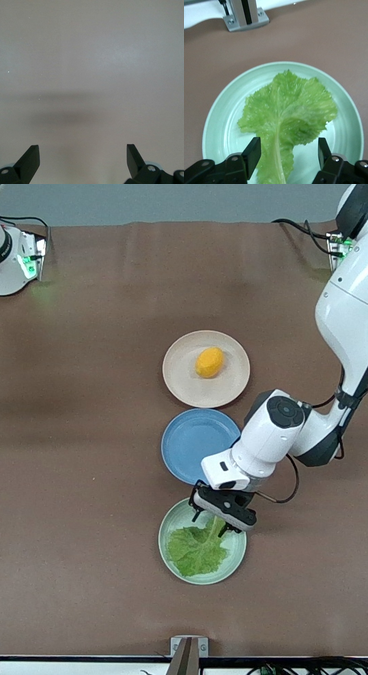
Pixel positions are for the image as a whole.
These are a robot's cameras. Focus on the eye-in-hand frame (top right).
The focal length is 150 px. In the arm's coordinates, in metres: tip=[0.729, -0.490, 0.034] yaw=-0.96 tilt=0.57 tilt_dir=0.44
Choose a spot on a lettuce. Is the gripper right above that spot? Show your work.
Lettuce: at (288, 115)
Going straight down, the gripper lands at: (288, 151)
Gap right in the picture ≈ -0.001 m
Gap up in the picture ≈ 0.044 m
Picture right, in the arm's axes = (cos(yaw), sin(yaw)) = (cos(-0.96), sin(-0.96)) = (0.574, -0.819)
Picture up, in the arm's axes = (-sin(yaw), cos(yaw)) = (0.819, 0.574)
Move = gap right · picture right + gap up · picture up = -0.001 · (0.574, -0.819) + 0.044 · (0.819, 0.574) = (0.035, 0.026) m
New position = tip + move = (0.729, -0.490) + (0.035, 0.026) = (0.764, -0.464) m
Distance to move = √(0.035² + 0.026²) = 0.044 m
Lined up (within 0.02 m)? 0.044 ≥ 0.02, so no
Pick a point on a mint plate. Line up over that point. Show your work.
Mint plate: at (349, 115)
Going straight down, the gripper lands at: (288, 151)
Gap right in the picture ≈ 0.087 m
Gap up in the picture ≈ 0.048 m
Picture right, in the arm's axes = (cos(yaw), sin(yaw)) = (cos(-0.96), sin(-0.96)) = (0.574, -0.819)
Picture up, in the arm's axes = (-sin(yaw), cos(yaw)) = (0.819, 0.574)
Move = gap right · picture right + gap up · picture up = 0.087 · (0.574, -0.819) + 0.048 · (0.819, 0.574) = (0.089, -0.044) m
New position = tip + move = (0.729, -0.490) + (0.089, -0.044) = (0.818, -0.534) m
Distance to move = √(0.089² + (-0.044)²) = 0.099 m
Lined up already (within 0.02 m)? 0.099 ≥ 0.02, so no
